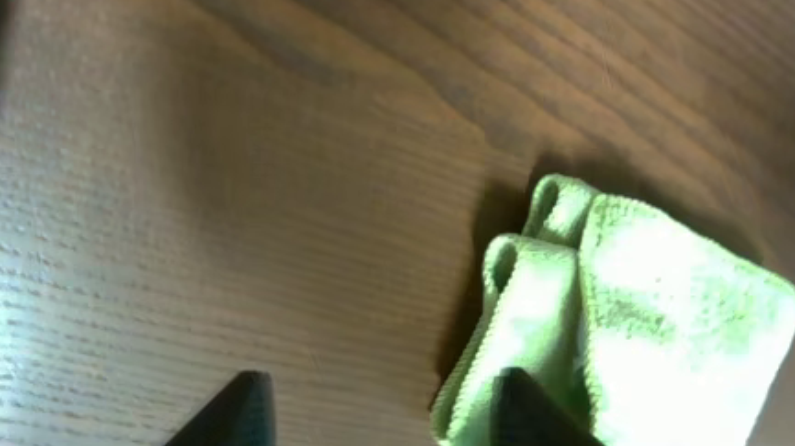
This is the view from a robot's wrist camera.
How far do I need to slide sideways to line up with the light green cloth at pixel <647, 323> (cm)? Just the number. Use signs: + is right.
Answer:
9.6
How much distance separates the camera from the light green cloth at pixel <647, 323> (cm)? Just the number.
Answer:
20.5
